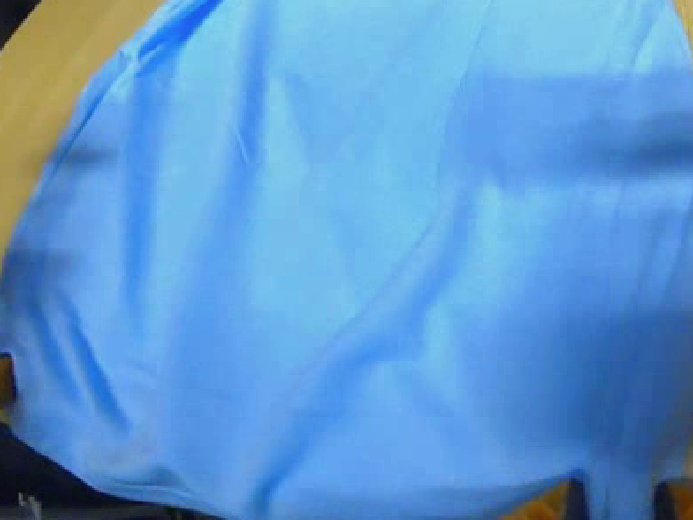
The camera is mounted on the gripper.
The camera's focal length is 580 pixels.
Question: How far away does pixel (522, 483) sit from the point where this was shot in centimeters? A rough figure will do. Spell it out.
Answer: thirteen centimetres

Question: What's the distance to pixel (686, 354) from the camera position in centimeters? A rough figure will do. Spell it out.
Answer: twelve centimetres

Question: Who is nearer to the camera, pixel (621, 517) or pixel (342, 218)?
Answer: pixel (621, 517)

Question: Is pixel (343, 338) less than 10 centimetres out from the lens? Yes or no?
Answer: no

